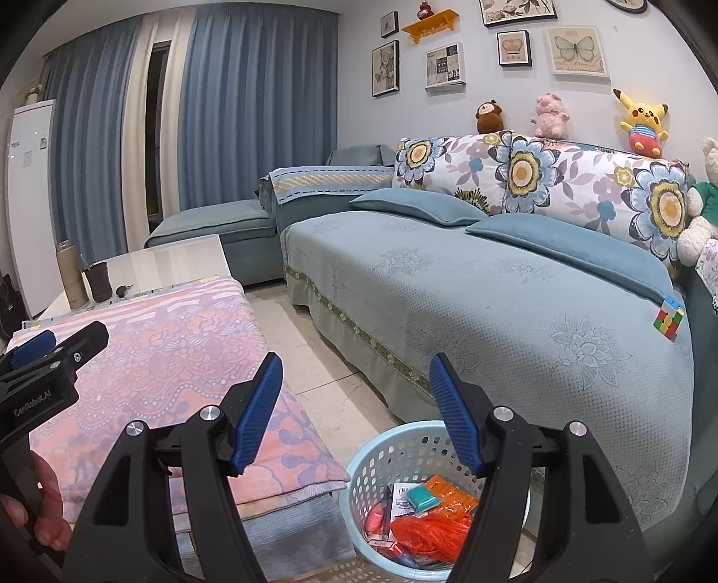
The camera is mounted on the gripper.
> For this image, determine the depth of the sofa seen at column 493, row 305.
44 cm
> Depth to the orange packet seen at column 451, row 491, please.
38 cm
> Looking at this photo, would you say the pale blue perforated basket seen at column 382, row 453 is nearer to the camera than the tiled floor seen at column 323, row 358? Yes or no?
yes
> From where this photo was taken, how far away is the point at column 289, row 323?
121 cm
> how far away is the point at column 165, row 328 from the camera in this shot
39 cm
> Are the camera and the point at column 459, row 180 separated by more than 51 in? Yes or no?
no
